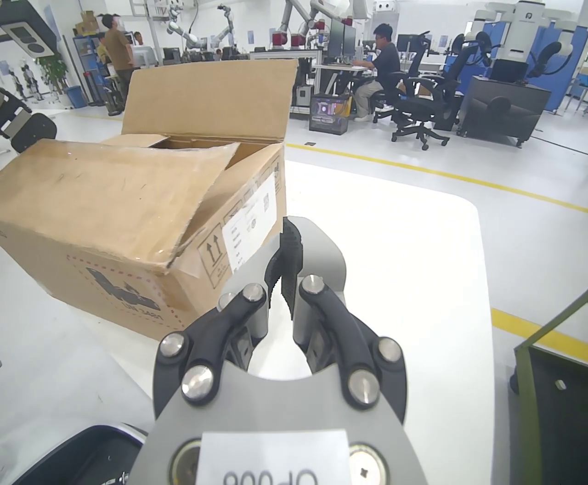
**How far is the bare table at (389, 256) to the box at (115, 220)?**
The actual distance between the bare table at (389, 256) and the box at (115, 220) is close to 0.35m.

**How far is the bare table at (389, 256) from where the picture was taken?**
The bare table at (389, 256) has a depth from the camera of 0.35m.

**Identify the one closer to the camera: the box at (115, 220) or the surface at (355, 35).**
Of the box at (115, 220) and the surface at (355, 35), the one in front from the camera's view is the box at (115, 220).

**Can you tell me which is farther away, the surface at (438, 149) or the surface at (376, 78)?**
Ranking the surface at (438, 149) and the surface at (376, 78) by depth, the farther comes out as the surface at (376, 78).

